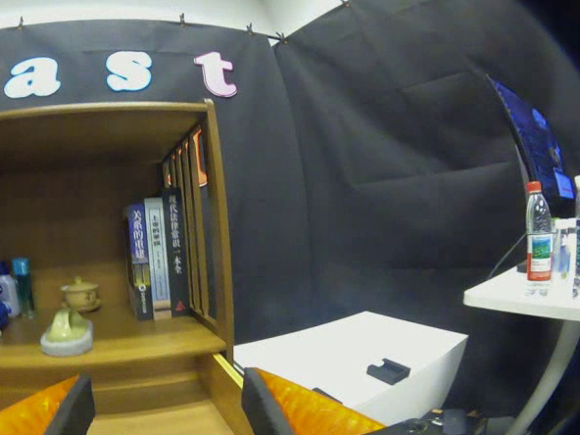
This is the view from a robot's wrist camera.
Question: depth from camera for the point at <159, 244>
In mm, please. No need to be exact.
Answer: 550

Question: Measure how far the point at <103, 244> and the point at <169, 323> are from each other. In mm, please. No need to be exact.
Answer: 312

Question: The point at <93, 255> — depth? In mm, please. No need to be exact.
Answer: 639

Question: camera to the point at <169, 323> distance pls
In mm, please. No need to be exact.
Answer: 506

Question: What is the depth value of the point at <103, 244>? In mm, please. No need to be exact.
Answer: 656

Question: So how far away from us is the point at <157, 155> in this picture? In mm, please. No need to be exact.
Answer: 663

